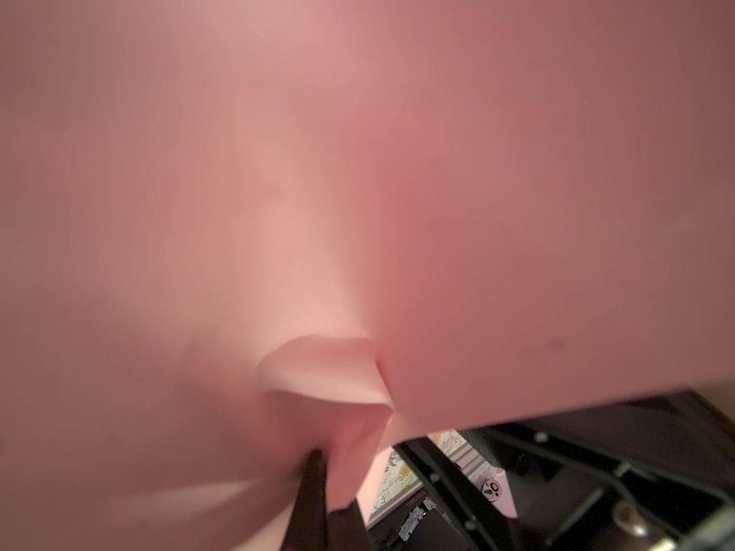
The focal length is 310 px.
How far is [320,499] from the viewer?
0.069 m

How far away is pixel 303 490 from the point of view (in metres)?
0.072

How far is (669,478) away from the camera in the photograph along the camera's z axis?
0.249ft

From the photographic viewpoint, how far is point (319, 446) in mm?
103

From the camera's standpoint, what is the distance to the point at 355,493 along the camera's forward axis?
74mm

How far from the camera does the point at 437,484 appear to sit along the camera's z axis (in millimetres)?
100
